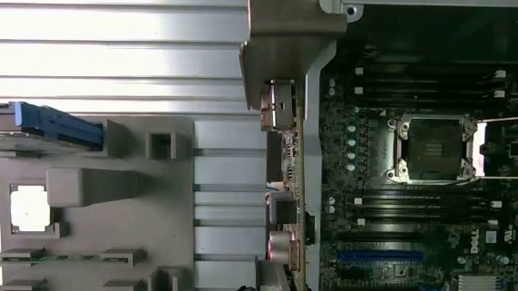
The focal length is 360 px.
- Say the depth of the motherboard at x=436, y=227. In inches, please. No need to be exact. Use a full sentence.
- The motherboard at x=436, y=227 appears at a camera distance of 15 inches.
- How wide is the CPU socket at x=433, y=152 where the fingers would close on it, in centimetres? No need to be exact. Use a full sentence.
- To grasp the CPU socket at x=433, y=152, the gripper must open about 8 centimetres.
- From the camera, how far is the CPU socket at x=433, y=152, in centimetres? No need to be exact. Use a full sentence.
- Seen from the camera, the CPU socket at x=433, y=152 lies at a depth of 38 centimetres.
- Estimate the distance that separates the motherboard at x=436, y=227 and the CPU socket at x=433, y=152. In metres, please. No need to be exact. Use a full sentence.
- The actual distance between the motherboard at x=436, y=227 and the CPU socket at x=433, y=152 is close to 0.08 metres.
